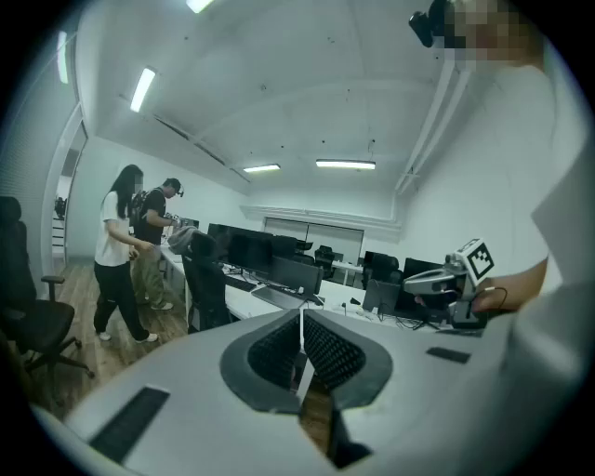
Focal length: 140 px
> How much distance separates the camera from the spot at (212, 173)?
3.84 meters.
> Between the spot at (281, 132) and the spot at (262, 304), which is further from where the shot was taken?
The spot at (281, 132) is further.
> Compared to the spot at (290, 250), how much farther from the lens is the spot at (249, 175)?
Looks like 3.60 meters.
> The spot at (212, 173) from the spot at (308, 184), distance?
Straight line: 3.10 meters.
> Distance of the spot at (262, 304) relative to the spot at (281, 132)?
~3.33 meters
